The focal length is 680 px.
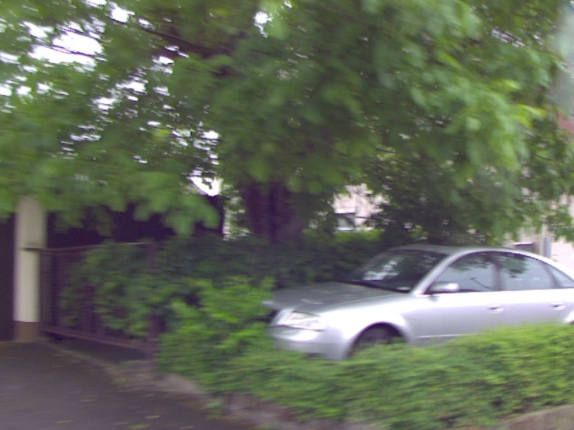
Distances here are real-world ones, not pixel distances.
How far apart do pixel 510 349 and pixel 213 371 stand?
275 centimetres

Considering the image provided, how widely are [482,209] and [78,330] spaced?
5443 millimetres

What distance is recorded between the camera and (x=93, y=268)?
833cm

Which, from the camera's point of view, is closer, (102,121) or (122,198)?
(122,198)

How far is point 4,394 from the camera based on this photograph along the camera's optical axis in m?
6.85

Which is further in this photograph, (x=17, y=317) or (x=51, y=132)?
(x=17, y=317)

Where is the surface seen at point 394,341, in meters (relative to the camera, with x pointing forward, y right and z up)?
(5.56, 0.89, -1.01)

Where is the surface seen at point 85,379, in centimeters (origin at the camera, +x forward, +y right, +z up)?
(765, -227, -179)

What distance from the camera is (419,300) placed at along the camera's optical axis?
21.7 feet

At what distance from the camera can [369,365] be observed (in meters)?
5.04

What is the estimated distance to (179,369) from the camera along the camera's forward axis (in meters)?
6.99

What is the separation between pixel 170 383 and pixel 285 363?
1.61 metres

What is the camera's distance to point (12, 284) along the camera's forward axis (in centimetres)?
1072

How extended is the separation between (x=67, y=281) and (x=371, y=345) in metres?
5.44

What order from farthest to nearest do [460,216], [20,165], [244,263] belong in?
1. [460,216]
2. [244,263]
3. [20,165]

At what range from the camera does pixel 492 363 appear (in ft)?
17.4

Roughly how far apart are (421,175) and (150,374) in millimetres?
3637

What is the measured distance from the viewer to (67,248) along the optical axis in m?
9.45

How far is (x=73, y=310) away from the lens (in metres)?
9.24

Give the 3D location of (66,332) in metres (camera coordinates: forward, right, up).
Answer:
(9.46, -3.05, -1.57)

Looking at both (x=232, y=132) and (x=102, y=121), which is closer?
(x=232, y=132)

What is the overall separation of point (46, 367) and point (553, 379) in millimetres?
5972

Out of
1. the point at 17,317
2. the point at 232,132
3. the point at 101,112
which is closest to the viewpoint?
the point at 232,132
